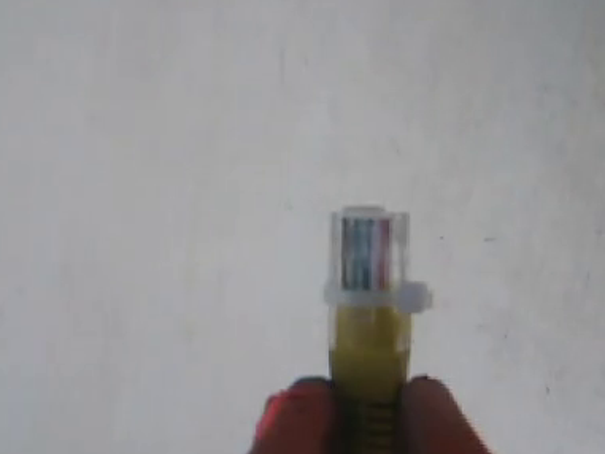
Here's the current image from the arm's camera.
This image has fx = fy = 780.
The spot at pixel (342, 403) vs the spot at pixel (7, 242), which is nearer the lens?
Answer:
The spot at pixel (342, 403) is in front.
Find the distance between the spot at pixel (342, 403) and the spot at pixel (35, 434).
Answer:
About 24 centimetres, straight-line.
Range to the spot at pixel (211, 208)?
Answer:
Roughly 28 centimetres.
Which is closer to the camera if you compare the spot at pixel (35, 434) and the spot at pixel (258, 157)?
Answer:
The spot at pixel (258, 157) is closer.
